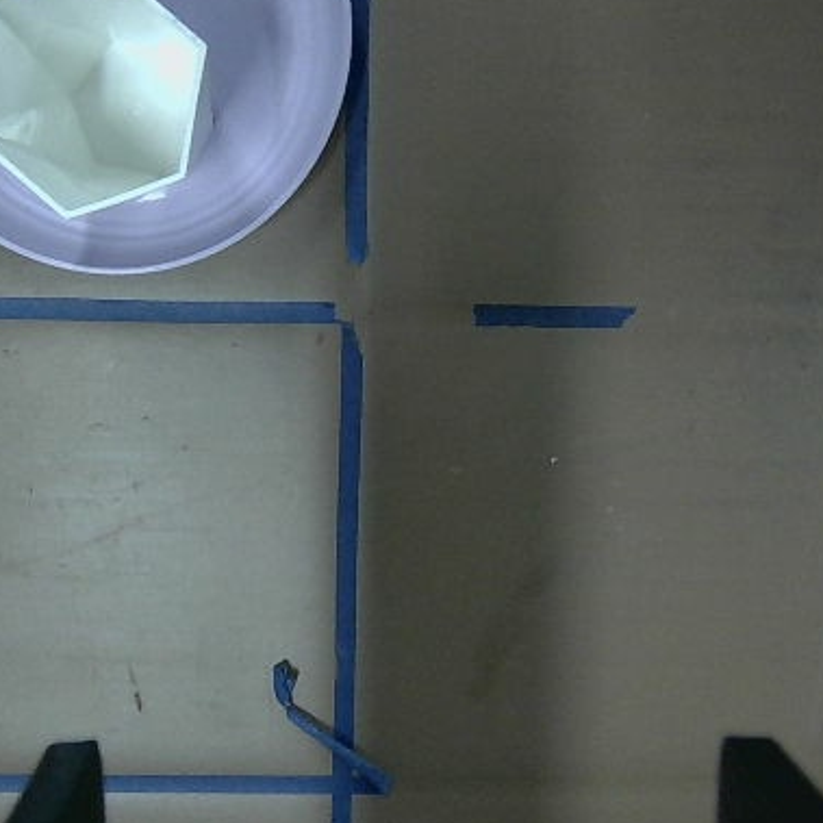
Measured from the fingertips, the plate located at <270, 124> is 328 mm away.
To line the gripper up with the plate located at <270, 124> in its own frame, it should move 42 mm to the left and 142 mm up.
